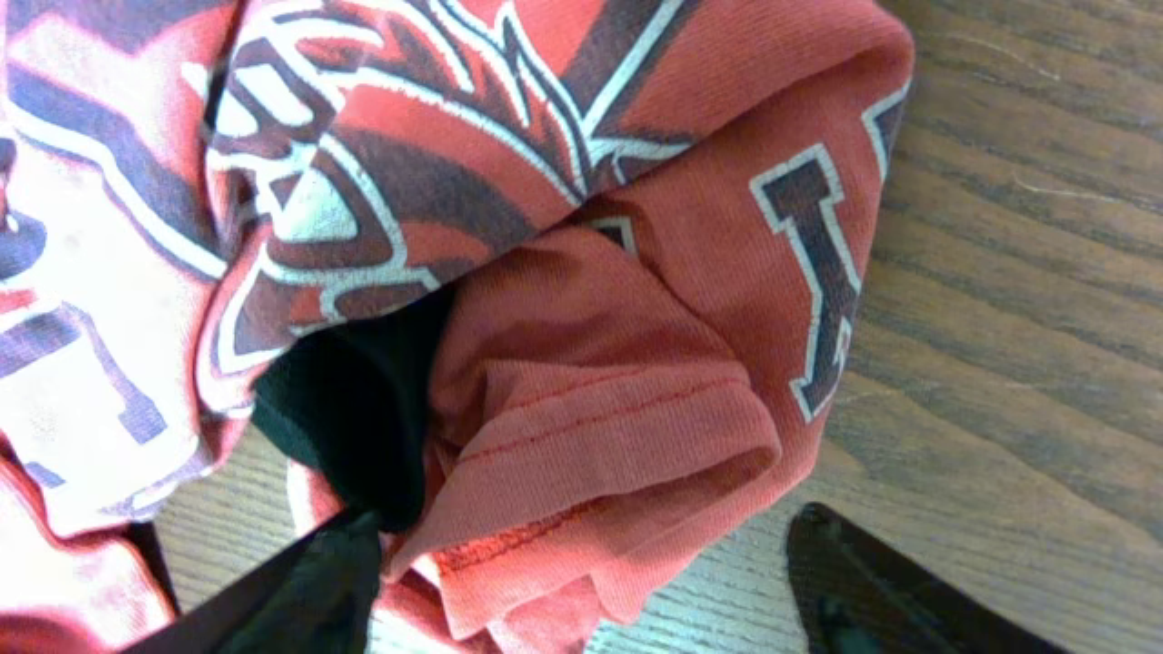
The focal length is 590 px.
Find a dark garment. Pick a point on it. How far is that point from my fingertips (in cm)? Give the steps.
Where the fingertips would meet: at (580, 536), depth ~ 9.5 cm
Dark garment: at (340, 406), depth ~ 9.0 cm
Forward = object depth - fingertip depth = 9.0 - 9.5 = -0.5 cm
Right of the fingertips ~ -3.7 cm
Down from the fingertips ~ -2.2 cm
Distance = sqrt(forward**2 + right**2 + down**2) = sqrt((-0.5)**2 + (-3.7)**2 + (-2.2)**2) = 4.3 cm
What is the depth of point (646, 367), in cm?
9.1
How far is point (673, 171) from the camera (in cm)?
8.6
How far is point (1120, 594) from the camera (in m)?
0.13
